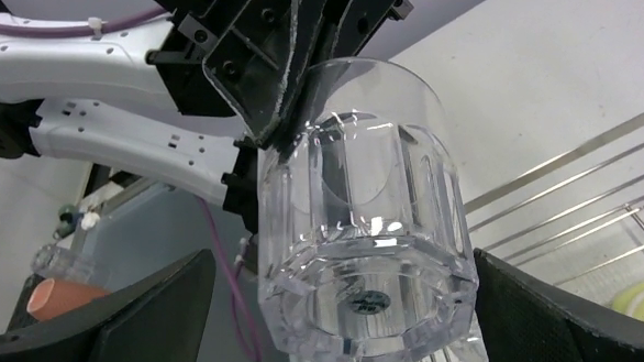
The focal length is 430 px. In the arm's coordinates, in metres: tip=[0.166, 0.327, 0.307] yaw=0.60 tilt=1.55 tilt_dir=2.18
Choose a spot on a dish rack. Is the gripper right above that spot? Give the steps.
Dish rack: pixel (590, 222)
Going straight down, the gripper lands at: (337, 245)
Gap right in the image ≈ 0.104 m
Gap up in the image ≈ 0.149 m
Image right, in the arm's axes = (cos(yaw), sin(yaw)) = (cos(0.60), sin(0.60)) = (0.825, 0.565)
Image up, in the arm's axes = (-sin(yaw), cos(yaw)) = (-0.565, 0.825)
Move = gap right × image right + gap up × image up = 0.104 × (0.825, 0.565) + 0.149 × (-0.565, 0.825) = (0.002, 0.182) m
New position = tip + move = (0.166, 0.327) + (0.002, 0.182) = (0.168, 0.509) m
Distance to move = √(0.002² + 0.182²) = 0.182 m
Lined up (within 0.02 m)? 0.182 ≥ 0.02, so no
